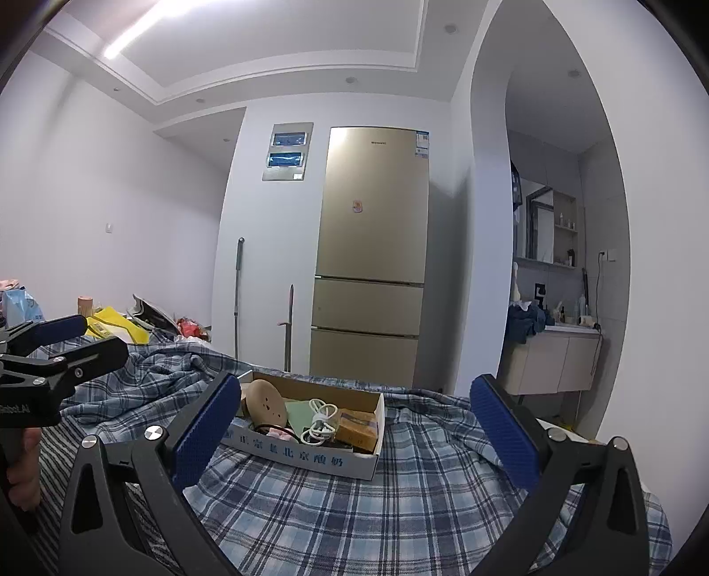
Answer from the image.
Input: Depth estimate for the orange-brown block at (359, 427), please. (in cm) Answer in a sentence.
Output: Seen from the camera, the orange-brown block at (359, 427) lies at a depth of 31.8 cm.
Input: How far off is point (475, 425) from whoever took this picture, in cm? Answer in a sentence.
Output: Point (475, 425) appears at a camera distance of 34.8 cm.
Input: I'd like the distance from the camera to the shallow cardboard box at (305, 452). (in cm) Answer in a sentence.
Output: The shallow cardboard box at (305, 452) lies at roughly 26.1 cm from the camera.
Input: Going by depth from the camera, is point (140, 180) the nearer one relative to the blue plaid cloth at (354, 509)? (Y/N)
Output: N
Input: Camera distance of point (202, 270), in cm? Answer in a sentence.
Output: From the lens, point (202, 270) is about 335.9 cm away.
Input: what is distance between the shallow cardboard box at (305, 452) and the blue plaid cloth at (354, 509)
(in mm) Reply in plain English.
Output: Straight-line distance, the shallow cardboard box at (305, 452) to the blue plaid cloth at (354, 509): 85 mm.
